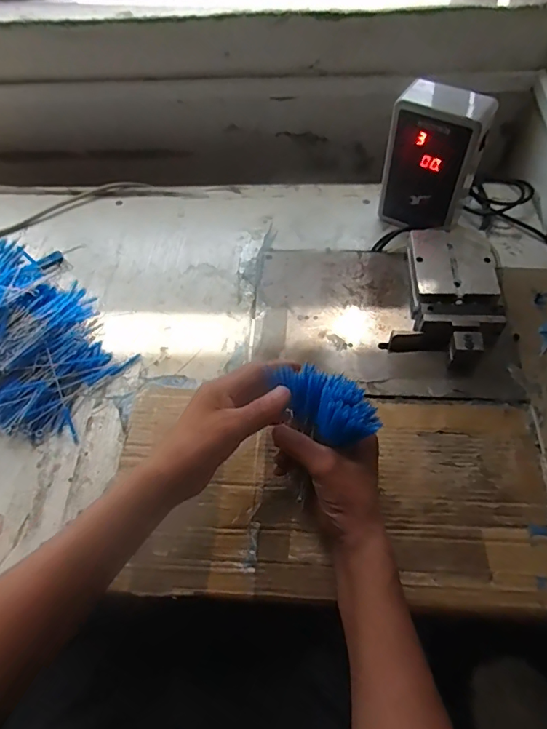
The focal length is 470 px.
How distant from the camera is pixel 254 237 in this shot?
0.715 meters

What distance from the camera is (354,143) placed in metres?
0.848

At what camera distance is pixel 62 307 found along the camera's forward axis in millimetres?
602

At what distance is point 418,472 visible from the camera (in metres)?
0.500

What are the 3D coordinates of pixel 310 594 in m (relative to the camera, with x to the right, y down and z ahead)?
(0.034, 0.215, 0.441)

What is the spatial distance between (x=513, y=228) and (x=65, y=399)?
66.4 cm

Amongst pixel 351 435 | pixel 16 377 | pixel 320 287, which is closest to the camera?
pixel 351 435

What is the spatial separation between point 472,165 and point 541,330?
226mm

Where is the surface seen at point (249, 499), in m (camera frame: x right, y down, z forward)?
(-0.025, 0.140, 0.492)

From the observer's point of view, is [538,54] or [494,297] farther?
[538,54]

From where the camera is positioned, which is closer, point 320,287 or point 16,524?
point 16,524

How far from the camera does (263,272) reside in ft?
2.178

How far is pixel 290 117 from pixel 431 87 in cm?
28.5

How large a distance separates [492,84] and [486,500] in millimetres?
629

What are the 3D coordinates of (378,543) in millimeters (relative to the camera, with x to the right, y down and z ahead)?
(91, 155, 409)

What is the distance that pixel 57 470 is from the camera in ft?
1.714

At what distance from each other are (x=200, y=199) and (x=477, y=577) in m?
0.649

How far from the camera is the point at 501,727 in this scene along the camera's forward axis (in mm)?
824

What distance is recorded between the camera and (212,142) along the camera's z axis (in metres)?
0.852

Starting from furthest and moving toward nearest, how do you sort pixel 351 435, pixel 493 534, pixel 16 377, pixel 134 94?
pixel 134 94, pixel 16 377, pixel 493 534, pixel 351 435

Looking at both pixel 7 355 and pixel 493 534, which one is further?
pixel 7 355

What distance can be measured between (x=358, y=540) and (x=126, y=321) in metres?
0.408

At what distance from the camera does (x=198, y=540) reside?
0.473 meters
